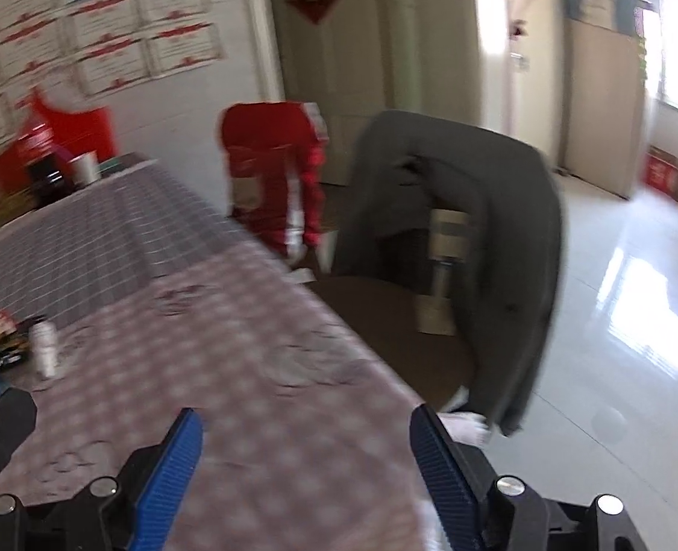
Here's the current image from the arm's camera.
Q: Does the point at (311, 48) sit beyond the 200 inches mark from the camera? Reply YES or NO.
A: NO
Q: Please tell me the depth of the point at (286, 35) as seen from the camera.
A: 82.8 inches
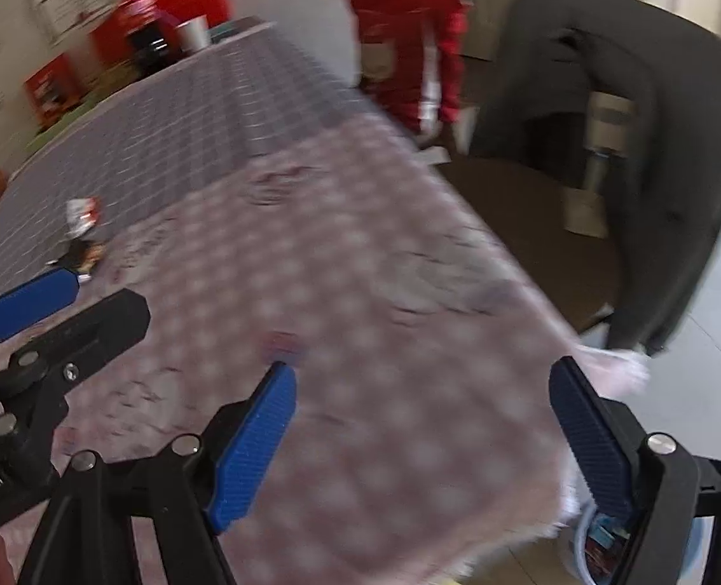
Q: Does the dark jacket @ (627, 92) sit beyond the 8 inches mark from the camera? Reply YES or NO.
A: YES
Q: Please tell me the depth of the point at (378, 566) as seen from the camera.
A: 5.6 inches
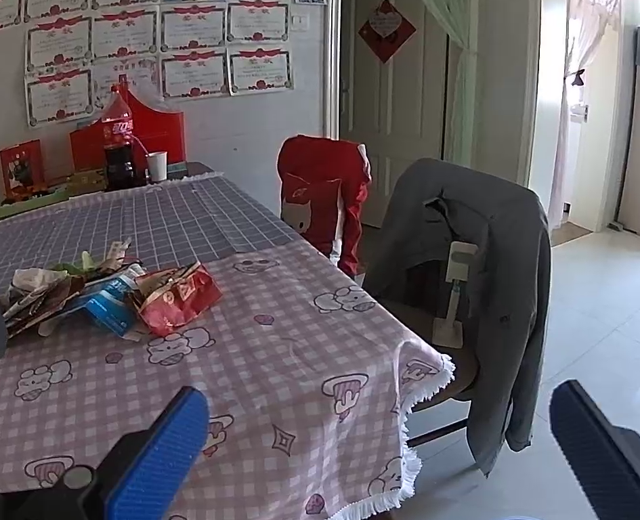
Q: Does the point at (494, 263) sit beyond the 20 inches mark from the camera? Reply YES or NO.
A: YES
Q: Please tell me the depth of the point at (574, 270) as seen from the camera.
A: 87.0 inches
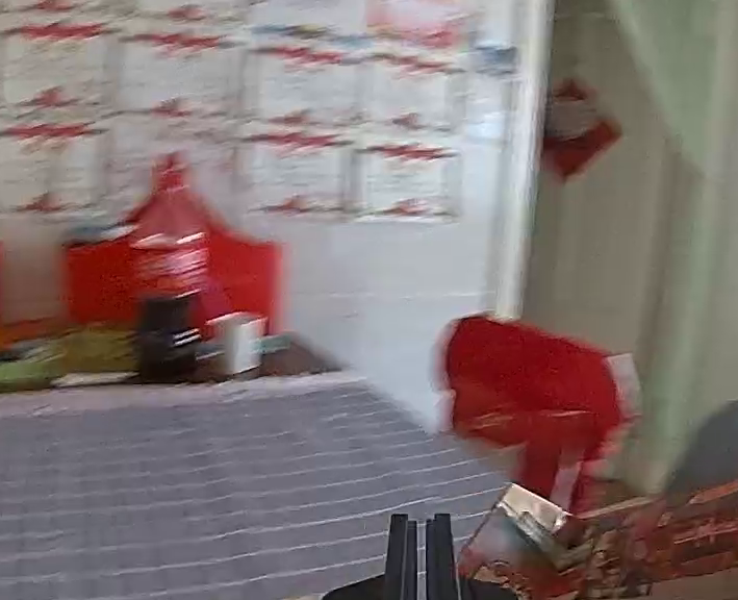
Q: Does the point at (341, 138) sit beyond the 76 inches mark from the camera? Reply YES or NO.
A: NO
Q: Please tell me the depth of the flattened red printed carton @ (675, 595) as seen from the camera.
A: 7.6 inches
